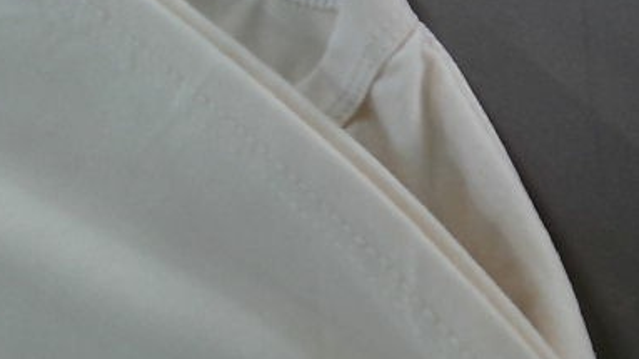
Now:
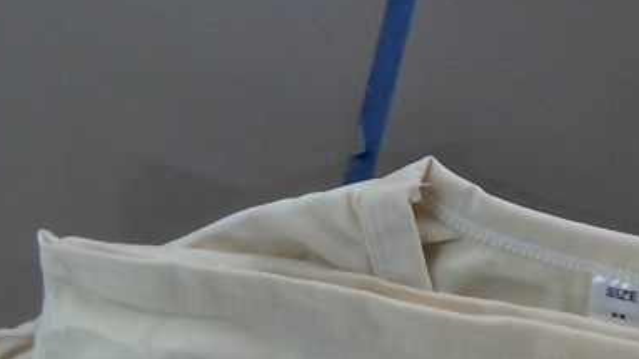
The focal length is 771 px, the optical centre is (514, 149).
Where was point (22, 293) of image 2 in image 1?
out of view
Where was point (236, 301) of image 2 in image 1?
out of view
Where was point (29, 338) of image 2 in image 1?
out of view
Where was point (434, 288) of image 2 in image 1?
out of view
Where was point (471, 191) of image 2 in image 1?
out of view
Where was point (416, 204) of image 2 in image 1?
out of view
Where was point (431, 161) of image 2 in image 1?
out of view
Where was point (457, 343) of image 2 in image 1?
out of view
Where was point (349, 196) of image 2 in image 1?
out of view
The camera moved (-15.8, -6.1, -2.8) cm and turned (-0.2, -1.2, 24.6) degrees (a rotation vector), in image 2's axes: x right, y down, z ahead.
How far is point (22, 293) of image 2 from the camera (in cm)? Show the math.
Same point in image 1: out of view, so can't triangulate
Depth: about 30.4 cm
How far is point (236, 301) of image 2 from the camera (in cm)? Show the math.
Same point in image 1: out of view, so can't triangulate
Depth: about 27.3 cm
